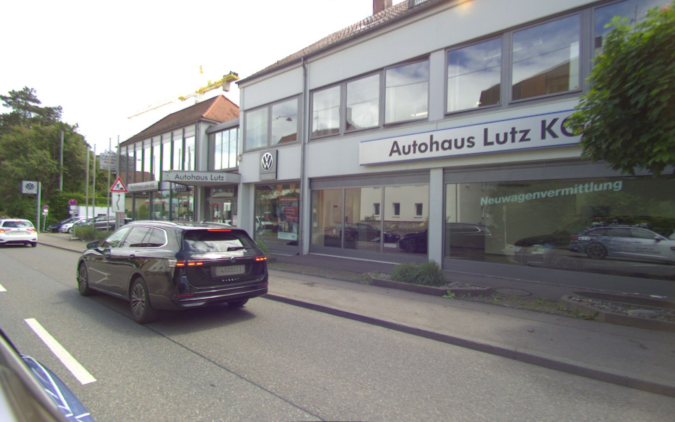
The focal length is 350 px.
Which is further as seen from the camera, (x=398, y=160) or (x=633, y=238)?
(x=633, y=238)

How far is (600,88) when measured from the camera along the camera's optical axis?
4586mm

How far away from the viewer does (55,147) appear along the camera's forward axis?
45.3 m

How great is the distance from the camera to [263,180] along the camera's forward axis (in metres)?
16.7

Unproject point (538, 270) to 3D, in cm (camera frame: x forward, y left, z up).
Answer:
(828, -486, -138)

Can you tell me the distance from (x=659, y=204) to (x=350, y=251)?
395 inches

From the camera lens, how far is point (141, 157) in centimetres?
2368

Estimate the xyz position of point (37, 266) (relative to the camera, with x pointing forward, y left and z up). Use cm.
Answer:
(975, 819, -153)

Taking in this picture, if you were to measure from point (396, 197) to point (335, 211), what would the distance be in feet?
10.9

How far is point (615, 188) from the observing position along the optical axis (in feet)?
39.3

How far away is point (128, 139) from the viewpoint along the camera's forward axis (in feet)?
82.3

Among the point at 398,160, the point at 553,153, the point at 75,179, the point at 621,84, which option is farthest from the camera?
the point at 75,179

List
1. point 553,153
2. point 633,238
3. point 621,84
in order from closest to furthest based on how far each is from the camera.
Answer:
point 621,84 → point 553,153 → point 633,238

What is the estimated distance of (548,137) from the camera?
8091 millimetres

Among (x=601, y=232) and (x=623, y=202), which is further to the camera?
(x=601, y=232)

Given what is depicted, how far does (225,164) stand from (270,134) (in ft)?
13.1

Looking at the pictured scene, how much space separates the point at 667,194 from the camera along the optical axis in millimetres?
11140

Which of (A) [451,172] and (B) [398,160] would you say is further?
(B) [398,160]

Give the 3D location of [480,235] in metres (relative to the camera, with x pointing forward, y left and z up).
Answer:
(17.35, -7.34, -1.24)

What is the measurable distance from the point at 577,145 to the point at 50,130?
54.2m

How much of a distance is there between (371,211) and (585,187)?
8.28 meters

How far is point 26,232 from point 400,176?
783 inches

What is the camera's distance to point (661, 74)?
4270 millimetres
